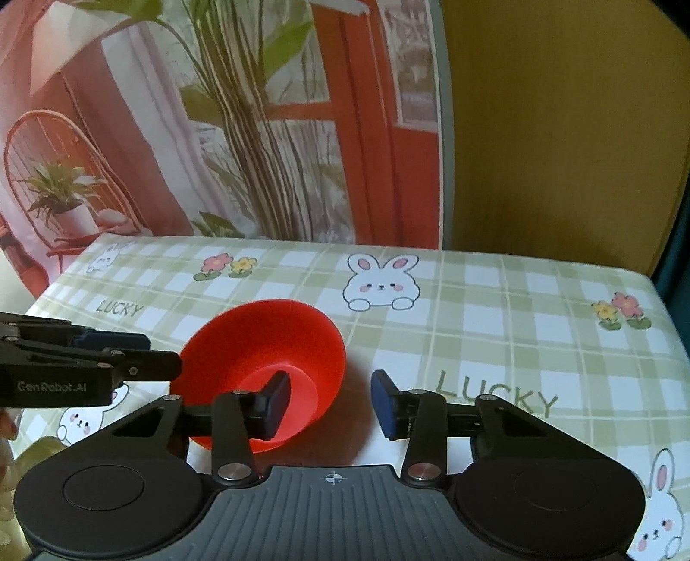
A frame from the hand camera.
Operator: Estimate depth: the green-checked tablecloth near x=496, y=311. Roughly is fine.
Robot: 26 centimetres
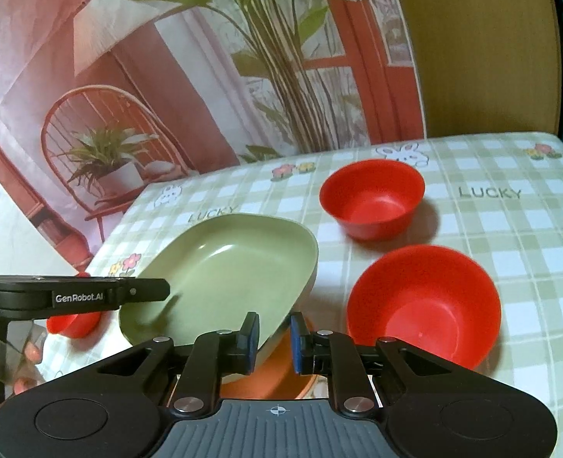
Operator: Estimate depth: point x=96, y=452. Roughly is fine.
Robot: 3 centimetres
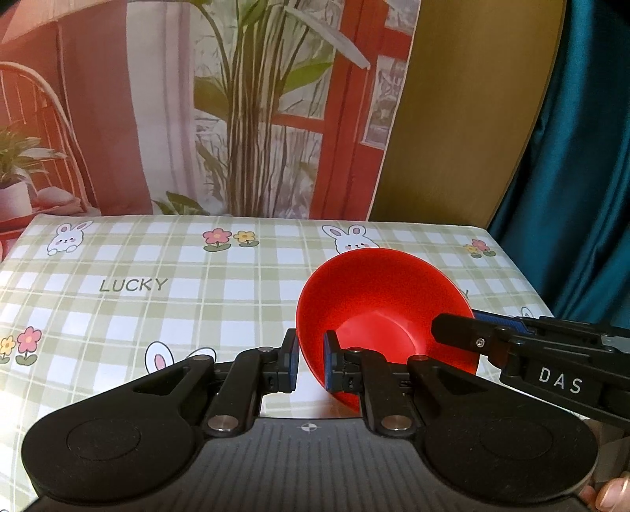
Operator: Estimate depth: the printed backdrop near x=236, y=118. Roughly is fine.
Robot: 36 centimetres
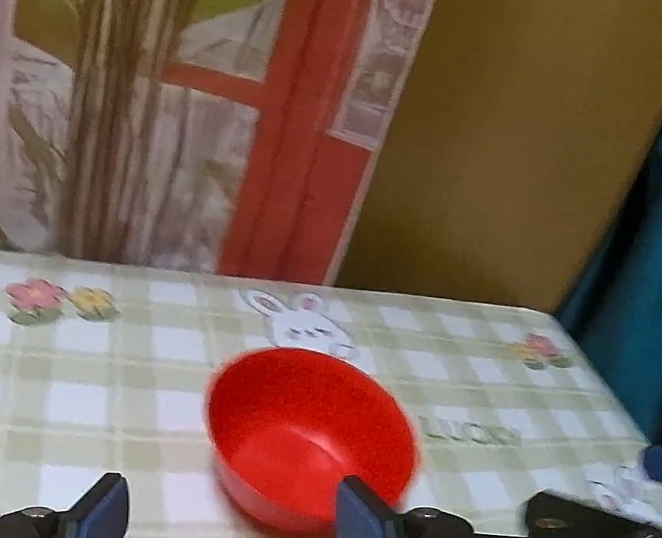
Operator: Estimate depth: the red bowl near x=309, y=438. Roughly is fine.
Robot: 32 centimetres
